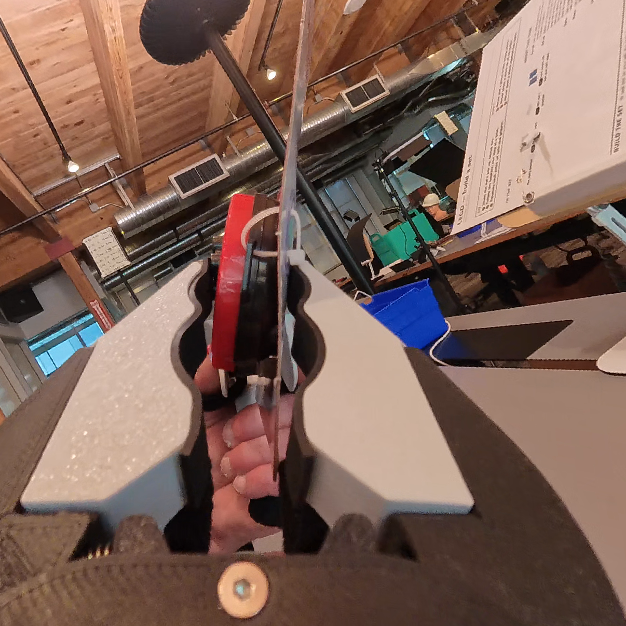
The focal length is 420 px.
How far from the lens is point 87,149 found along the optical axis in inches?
163.59

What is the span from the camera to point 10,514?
0.055 m

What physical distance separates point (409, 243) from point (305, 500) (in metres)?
3.351

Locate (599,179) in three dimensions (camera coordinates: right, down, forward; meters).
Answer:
(0.223, -0.109, 0.375)

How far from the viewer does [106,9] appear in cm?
237.6

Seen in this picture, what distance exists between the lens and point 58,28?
8.764ft

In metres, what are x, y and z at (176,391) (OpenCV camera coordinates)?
(-0.027, 0.015, 0.078)

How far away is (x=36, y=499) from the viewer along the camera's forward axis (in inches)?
2.26

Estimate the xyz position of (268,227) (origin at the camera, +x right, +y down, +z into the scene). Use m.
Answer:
(-0.016, -0.029, 0.135)

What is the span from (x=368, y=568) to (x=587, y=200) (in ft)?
1.413

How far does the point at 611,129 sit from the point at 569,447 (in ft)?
0.880

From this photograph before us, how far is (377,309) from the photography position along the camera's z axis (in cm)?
98.3

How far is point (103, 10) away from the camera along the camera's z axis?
7.803 ft

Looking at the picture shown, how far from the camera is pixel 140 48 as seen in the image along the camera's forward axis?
337.3 cm

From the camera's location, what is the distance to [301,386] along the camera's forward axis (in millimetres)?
86
